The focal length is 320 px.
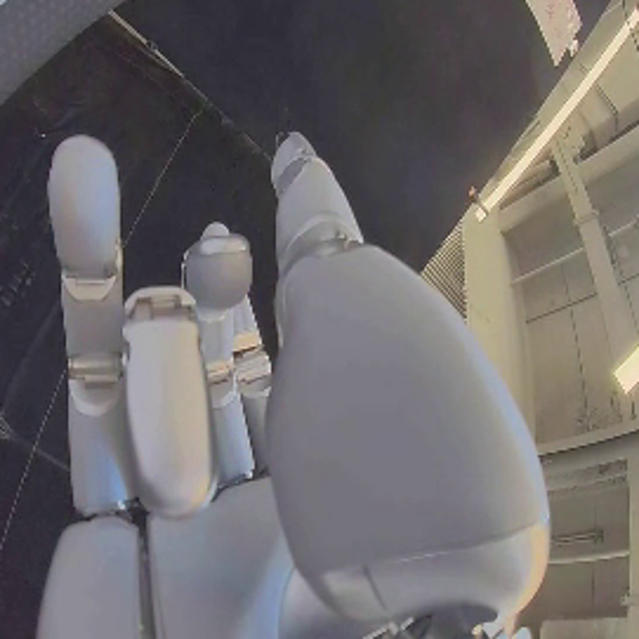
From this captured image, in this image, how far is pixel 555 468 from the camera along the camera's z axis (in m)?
1.527

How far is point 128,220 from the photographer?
66.8cm

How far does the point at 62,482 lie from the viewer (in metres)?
0.507

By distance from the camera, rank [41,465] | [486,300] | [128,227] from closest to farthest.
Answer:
[41,465] → [128,227] → [486,300]

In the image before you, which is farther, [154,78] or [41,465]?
[154,78]

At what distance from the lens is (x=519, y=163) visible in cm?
207.7

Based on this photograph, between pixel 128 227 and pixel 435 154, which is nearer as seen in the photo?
pixel 128 227

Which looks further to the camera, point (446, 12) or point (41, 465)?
point (446, 12)

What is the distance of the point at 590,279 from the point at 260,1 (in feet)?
9.407

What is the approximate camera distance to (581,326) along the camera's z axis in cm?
213.5

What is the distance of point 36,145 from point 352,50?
0.889 meters

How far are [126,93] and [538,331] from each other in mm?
3057

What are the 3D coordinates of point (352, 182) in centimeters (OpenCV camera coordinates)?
(11.6, -37.9, 105.6)

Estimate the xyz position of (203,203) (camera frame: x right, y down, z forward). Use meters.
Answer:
(-0.311, -0.246, 0.794)

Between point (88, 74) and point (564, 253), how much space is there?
126.64 inches

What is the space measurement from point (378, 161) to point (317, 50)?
0.364 m

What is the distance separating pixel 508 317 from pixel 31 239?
2.810 m

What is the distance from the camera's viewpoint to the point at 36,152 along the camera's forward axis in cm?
52.3

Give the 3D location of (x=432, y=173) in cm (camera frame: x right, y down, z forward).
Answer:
(41.5, -42.0, 106.2)

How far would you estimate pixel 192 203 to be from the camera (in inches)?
30.44

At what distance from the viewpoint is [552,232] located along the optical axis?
2364 millimetres

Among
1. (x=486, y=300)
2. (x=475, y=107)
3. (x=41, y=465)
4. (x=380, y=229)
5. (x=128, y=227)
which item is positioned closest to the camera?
(x=41, y=465)

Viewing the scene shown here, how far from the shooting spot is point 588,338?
2.069 metres
